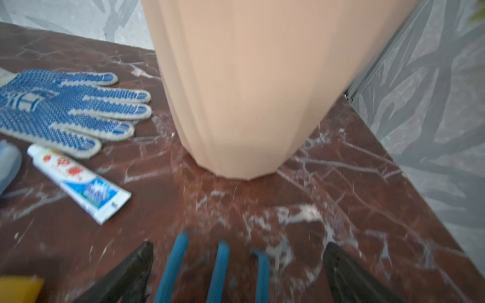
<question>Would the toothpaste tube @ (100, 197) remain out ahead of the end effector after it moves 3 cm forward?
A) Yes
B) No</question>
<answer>A</answer>
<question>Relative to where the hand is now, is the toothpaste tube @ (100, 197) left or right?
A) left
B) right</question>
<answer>A</answer>
